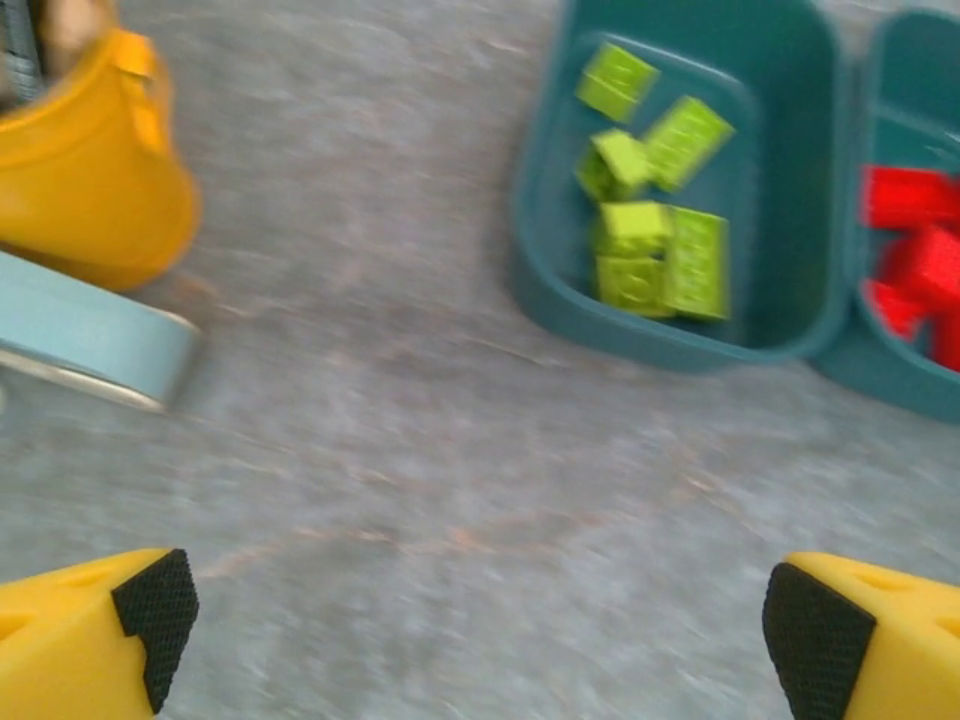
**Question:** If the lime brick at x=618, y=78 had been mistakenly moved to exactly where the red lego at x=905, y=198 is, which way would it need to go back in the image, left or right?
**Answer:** Left

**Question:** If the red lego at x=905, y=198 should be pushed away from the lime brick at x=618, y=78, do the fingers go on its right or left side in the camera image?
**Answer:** Left

